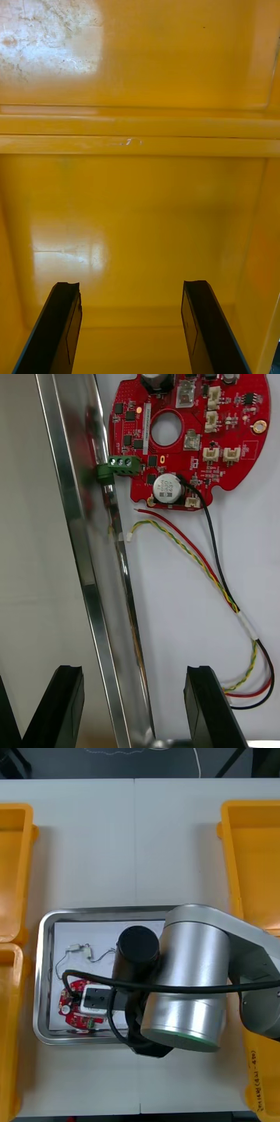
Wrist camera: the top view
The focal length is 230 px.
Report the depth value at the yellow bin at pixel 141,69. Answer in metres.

0.221

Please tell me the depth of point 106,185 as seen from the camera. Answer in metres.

0.258

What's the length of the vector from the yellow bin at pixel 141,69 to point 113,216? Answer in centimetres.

16.0

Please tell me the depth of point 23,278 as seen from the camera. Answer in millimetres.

297

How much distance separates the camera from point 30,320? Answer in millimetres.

321

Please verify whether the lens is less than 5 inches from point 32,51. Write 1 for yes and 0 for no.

0

